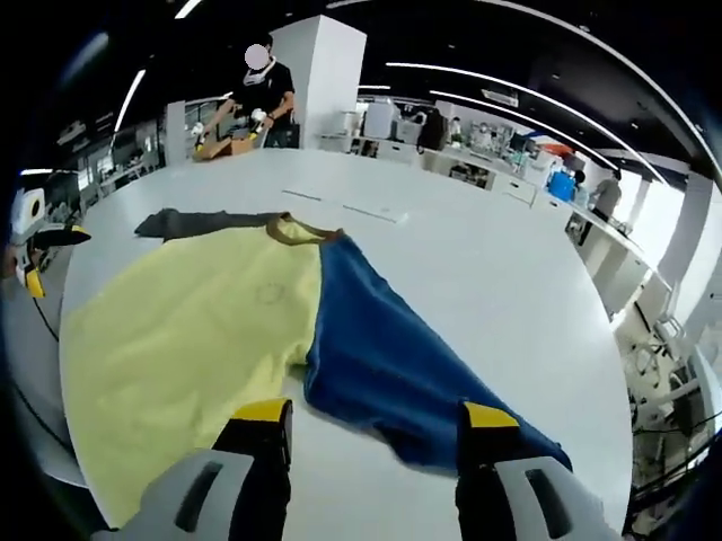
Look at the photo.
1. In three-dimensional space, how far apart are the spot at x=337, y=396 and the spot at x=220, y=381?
Just about 9.1 cm.
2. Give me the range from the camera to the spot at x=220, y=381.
Its depth is about 14.7 cm.
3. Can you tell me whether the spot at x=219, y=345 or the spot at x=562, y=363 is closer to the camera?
The spot at x=219, y=345, by the look of it.
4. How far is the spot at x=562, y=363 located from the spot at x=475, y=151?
It's about 552.1 cm.
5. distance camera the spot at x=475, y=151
The camera is 420.0 cm from the spot at x=475, y=151.
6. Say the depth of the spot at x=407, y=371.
Somewhere near 18.3 cm.
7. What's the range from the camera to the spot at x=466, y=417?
8.6 cm or so.
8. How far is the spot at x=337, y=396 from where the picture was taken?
Somewhere near 15.7 cm.
